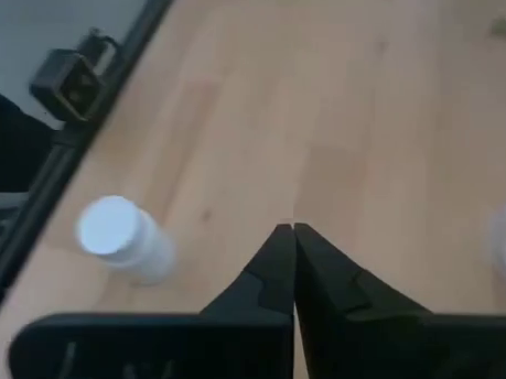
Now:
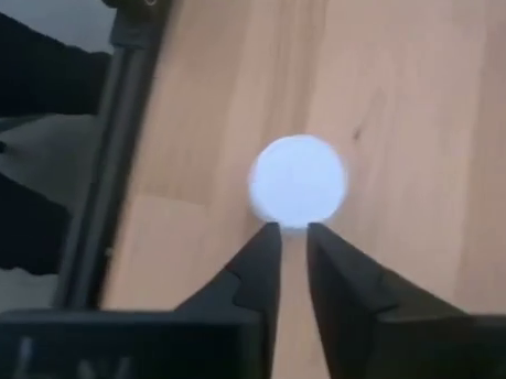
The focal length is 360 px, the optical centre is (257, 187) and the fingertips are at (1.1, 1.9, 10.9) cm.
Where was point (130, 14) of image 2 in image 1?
[73, 125]
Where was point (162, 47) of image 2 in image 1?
[90, 148]
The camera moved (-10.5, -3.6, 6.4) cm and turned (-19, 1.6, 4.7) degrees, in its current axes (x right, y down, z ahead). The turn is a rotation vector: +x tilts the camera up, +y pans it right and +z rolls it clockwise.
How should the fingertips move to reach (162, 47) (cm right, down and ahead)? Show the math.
In image 1: (90, 148)
Lens distortion: small
Without the rotation = (90, 148) rotated by (19, -1.6, -4.7) degrees = (53, 33)
Parallax in x = 53 - 162 = -109 px
Pixels from centre = 53 - 257 = -204 px
Depth = (focal length * move right - pixels from centre * move ahead) / parallax = (360 * (-10.5) - (-204) * 6.4) / (-109) = (-3780 - (-1305.6)) / (-109) = -2474.4 / (-109) = 22.7 cm
Right of the camera = (x - centre x) * depth / focal length = (162 - 257) * 22.7 / 360 = -6.0 cm
Down from the camera = (y - centre y) * depth / focal length = (47 - 187) * 22.7 / 360 = -8.8 cm
Offset = (right, down, depth) - fingertips = (-6.0, -8.8, 22.7) - (1.1, 1.9, 10.9) = (-7.1, -10.7, 11.8) cm
Between the fingers? no
